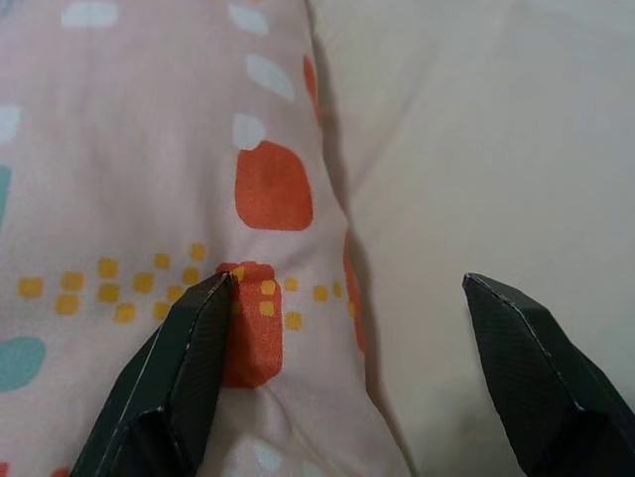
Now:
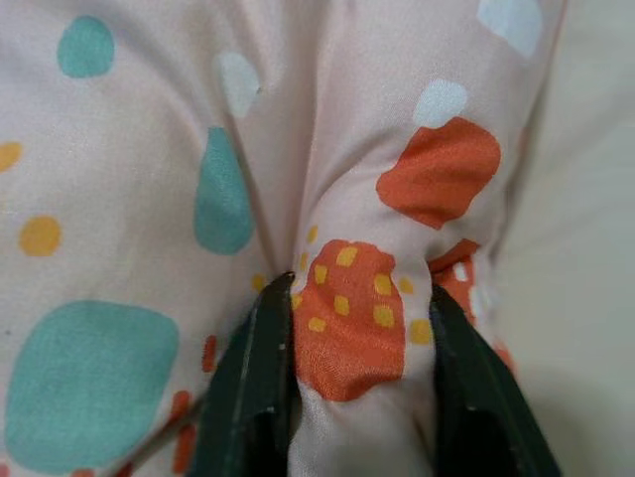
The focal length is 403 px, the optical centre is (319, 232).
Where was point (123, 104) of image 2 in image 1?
out of view
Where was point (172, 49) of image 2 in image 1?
out of view
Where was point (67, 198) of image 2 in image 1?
out of view
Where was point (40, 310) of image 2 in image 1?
out of view
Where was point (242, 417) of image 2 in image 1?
on the gripper
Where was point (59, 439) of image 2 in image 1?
out of view
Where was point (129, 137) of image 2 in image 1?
out of view
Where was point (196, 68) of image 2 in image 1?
out of view
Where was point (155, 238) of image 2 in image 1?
out of view
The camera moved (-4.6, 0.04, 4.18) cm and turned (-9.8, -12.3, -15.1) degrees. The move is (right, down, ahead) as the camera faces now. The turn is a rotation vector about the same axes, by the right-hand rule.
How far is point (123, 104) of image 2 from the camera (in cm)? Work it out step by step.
In image 1: out of view, so can't triangulate
Estimated depth ≈ 8.0 cm
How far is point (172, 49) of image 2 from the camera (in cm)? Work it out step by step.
In image 1: out of view, so can't triangulate
Estimated depth ≈ 8.4 cm
